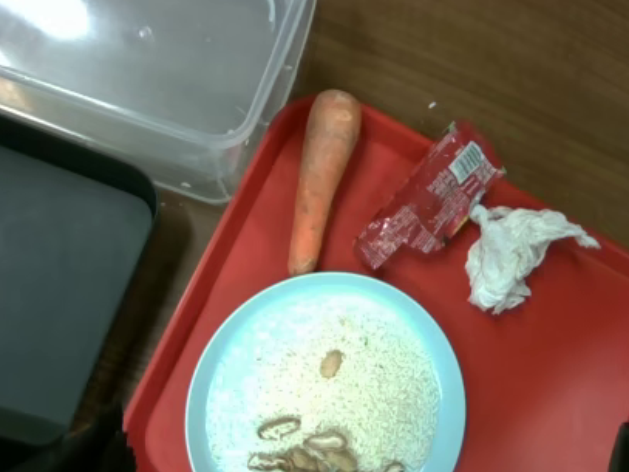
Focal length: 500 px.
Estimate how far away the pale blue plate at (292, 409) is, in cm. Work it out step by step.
Real span ≈ 18.6 cm
Edges: (187, 408), (464, 412)
Span in the image = √((464 - 187)² + (412 - 408)²) = 277 px
Distance = focal length · real span / span in the image = 500 · 18.6 / 277 = 33.6 cm
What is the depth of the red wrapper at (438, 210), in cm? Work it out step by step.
Real span ≈ 5.0 cm
Edges: (405, 183), (459, 228)
Span in the image = √((459 - 405)² + (228 - 183)²) = 70 px
Distance = focal length · real span / span in the image = 500 · 5.0 / 70 = 35.7 cm
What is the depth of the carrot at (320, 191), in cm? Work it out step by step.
Real span ≈ 12.2 cm
Edges: (304, 272), (340, 92)
Span in the image = √((340 - 304)² + (272 - 92)²) = 184 px
Distance = focal length · real span / span in the image = 500 · 12.2 / 184 = 33.2 cm
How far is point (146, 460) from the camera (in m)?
0.310
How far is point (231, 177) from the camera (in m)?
0.332
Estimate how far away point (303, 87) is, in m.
0.376
